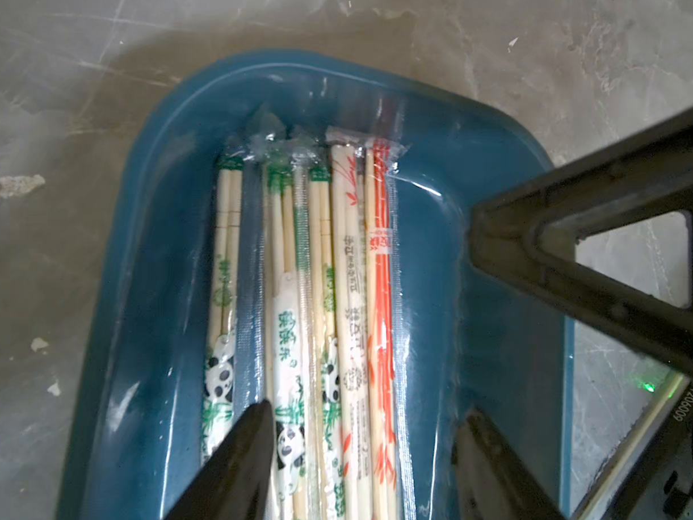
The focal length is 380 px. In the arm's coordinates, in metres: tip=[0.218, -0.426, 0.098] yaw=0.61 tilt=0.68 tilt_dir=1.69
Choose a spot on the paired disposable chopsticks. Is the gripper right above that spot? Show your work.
Paired disposable chopsticks: pixel (354, 294)
Spot straight below the gripper: (301, 363)
Gap right in the image ~ 0.022 m
Gap up in the image ~ 0.025 m
Image right, in the arm's axes = (cos(yaw), sin(yaw)) = (cos(0.61), sin(0.61)) = (0.820, 0.573)
Image up, in the arm's axes = (-sin(yaw), cos(yaw)) = (-0.573, 0.820)
Move = gap right * image right + gap up * image up = 0.022 * (0.820, 0.573) + 0.025 * (-0.573, 0.820) = (0.004, 0.033) m
Target = tip + move = (0.218, -0.426) + (0.004, 0.033) = (0.222, -0.393) m
Distance to move = sqrt(0.004**2 + 0.033**2) = 0.033 m
Lined up (within 0.02 m)? 0.033 >= 0.02, so no
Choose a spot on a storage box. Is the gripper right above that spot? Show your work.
Storage box: pixel (436, 128)
Spot straight below the gripper: (301, 363)
Gap right in the image ~ 0.053 m
Gap up in the image ~ 0.091 m
Image right, in the arm's axes = (cos(yaw), sin(yaw)) = (cos(0.61), sin(0.61)) = (0.820, 0.573)
Image up, in the arm's axes = (-sin(yaw), cos(yaw)) = (-0.573, 0.820)
Move = gap right * image right + gap up * image up = 0.053 * (0.820, 0.573) + 0.091 * (-0.573, 0.820) = (-0.009, 0.105) m
Target = tip + move = (0.218, -0.426) + (-0.009, 0.105) = (0.209, -0.321) m
Distance to move = sqrt((-0.009)**2 + 0.105**2) = 0.105 m
Lined up (within 0.02 m)? 0.105 >= 0.02, so no
